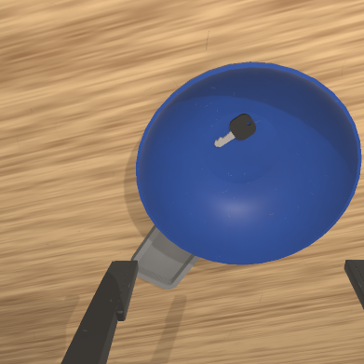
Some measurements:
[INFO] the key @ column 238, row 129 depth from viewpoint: 14.6 inches
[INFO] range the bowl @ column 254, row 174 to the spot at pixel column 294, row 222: 2.6 inches
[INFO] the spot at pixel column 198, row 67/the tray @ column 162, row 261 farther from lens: the tray @ column 162, row 261
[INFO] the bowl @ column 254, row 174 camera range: 15.6 inches
